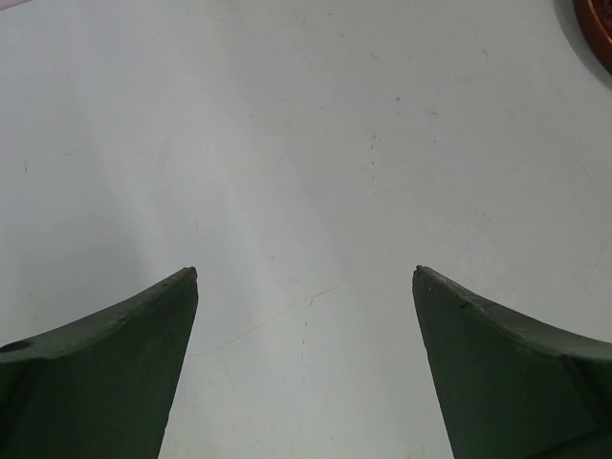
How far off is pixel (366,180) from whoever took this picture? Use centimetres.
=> Depth: 35.2 cm.
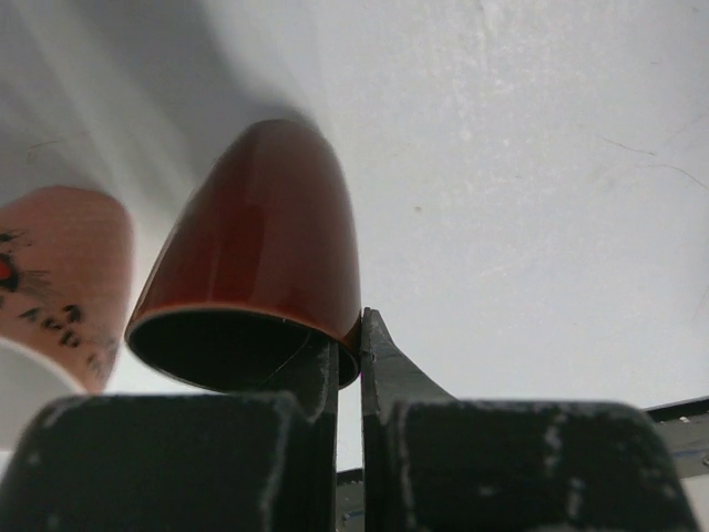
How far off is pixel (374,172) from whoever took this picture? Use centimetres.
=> Depth: 18.8 cm.
